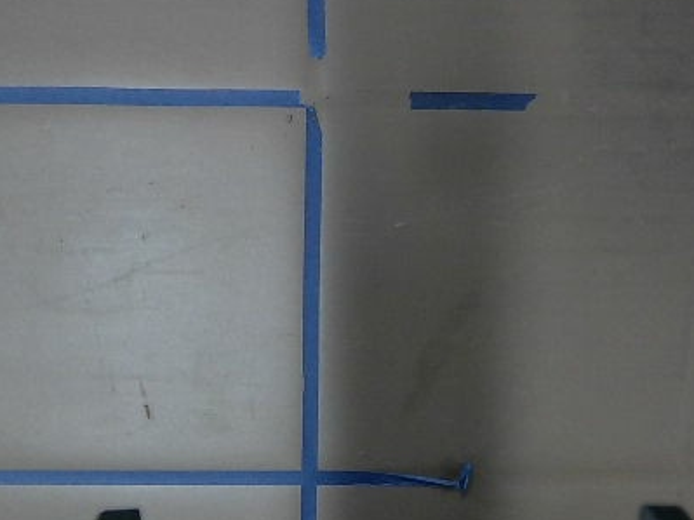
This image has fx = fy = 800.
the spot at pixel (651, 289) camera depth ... 50.3cm
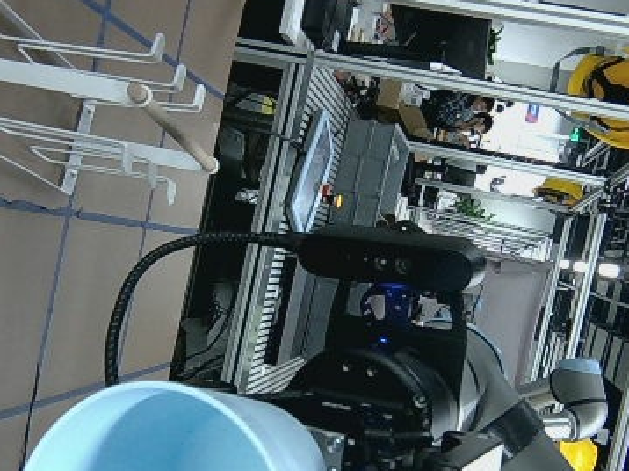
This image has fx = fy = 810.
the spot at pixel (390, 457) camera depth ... 29.8cm
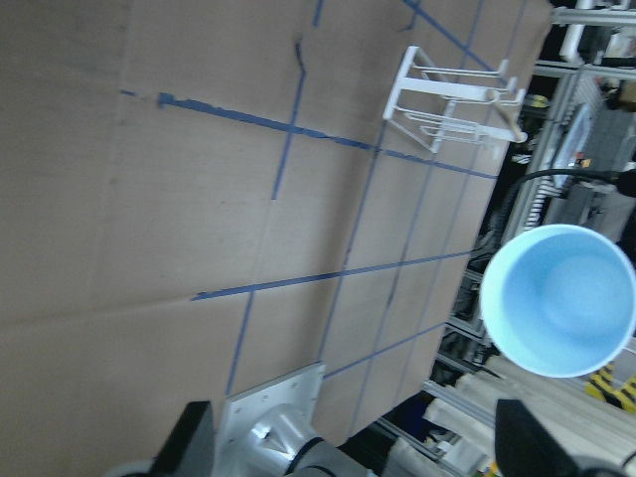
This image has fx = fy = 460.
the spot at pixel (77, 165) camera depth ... 43.4cm
